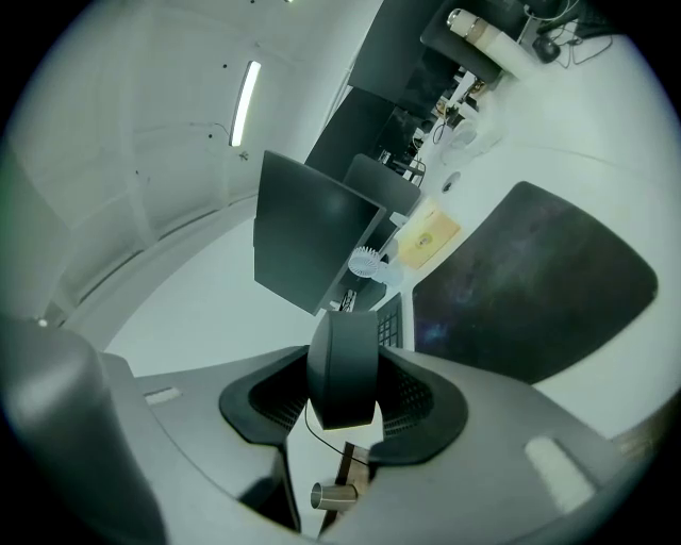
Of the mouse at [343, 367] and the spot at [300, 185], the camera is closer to the mouse at [343, 367].
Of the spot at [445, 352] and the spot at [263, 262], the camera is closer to the spot at [445, 352].
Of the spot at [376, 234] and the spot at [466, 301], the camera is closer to the spot at [466, 301].
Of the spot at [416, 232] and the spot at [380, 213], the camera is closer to the spot at [416, 232].
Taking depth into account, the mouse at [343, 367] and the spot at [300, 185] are 370mm apart.
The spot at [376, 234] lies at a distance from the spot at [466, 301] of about 438mm.
